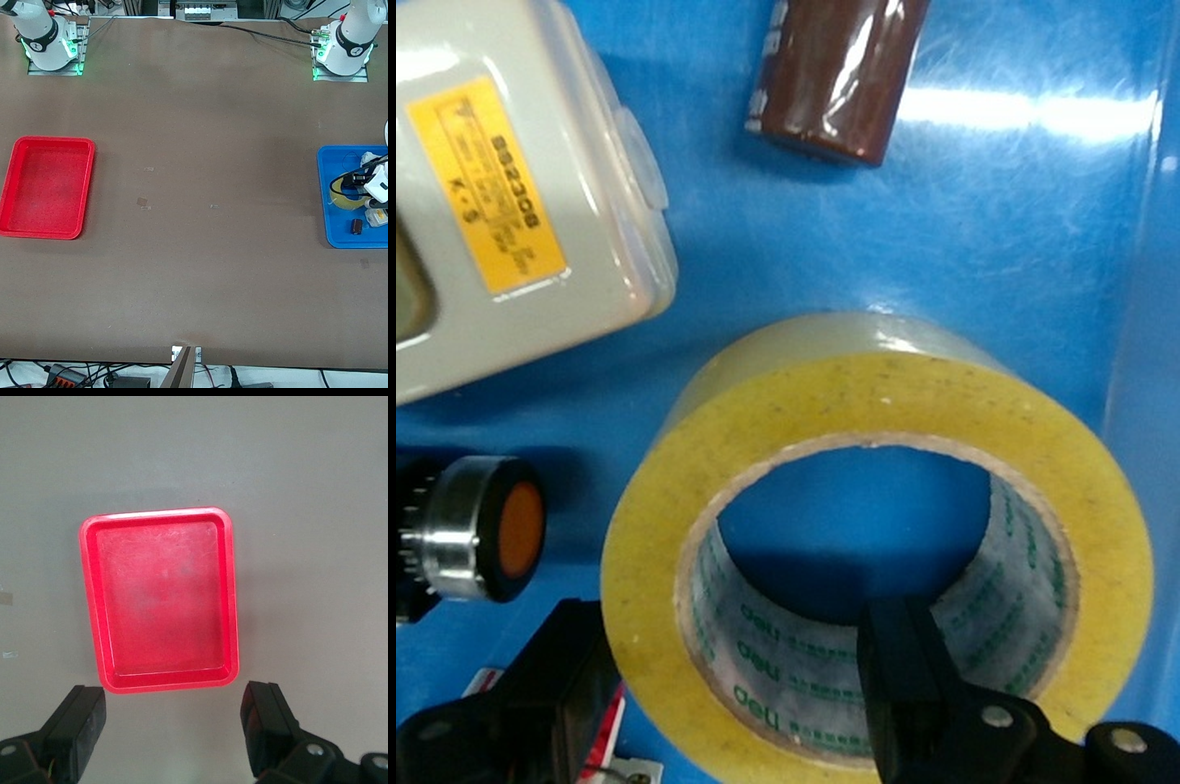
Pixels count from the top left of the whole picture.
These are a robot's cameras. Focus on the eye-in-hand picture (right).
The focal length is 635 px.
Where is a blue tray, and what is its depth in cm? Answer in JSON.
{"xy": [1037, 196], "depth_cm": 14.9}
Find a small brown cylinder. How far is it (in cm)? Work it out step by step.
Position in the image: (837, 74)
Edges: (765, 46), (904, 87)
Apparent size = sqrt((904 - 765)^2 + (87 - 46)^2) = 145 px
True size ≈ 2.8 cm
Distance = focal length * true size / apparent size = 635 * 2.8 / 145 = 12.3 cm
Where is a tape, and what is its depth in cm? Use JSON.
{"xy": [881, 393], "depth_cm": 11.2}
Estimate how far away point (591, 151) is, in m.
0.103
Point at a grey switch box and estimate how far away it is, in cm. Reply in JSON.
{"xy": [432, 212], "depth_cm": 10.1}
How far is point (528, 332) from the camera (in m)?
0.108
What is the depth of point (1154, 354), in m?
0.152
